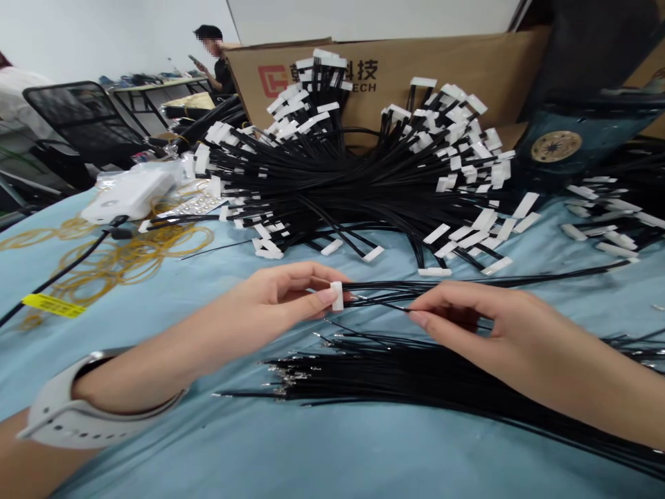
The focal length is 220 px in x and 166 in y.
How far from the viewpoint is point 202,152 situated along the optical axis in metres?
0.217

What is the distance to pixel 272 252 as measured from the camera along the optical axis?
0.800 feet

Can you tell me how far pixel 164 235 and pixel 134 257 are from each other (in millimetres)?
47

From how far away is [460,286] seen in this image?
0.141 m

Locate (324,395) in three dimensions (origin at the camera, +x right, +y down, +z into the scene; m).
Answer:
(-0.005, 0.128, 0.146)

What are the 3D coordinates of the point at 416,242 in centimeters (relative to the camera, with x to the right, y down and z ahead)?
(9.2, -1.0, 23.6)

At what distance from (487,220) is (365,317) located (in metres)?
0.170

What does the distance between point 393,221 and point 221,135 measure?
22.9cm

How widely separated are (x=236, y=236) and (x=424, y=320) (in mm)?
237

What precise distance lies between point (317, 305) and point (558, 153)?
0.292 metres

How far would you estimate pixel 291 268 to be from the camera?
159 millimetres

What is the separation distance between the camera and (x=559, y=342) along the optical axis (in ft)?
0.329

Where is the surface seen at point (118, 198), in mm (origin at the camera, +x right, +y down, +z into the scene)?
(-286, -91, 297)

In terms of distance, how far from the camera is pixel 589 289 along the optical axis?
194 mm

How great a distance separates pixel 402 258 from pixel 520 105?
0.279 metres

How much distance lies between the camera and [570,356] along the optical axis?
9.7 cm

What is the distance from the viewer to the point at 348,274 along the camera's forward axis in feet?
0.733

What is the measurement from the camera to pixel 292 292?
0.186 meters
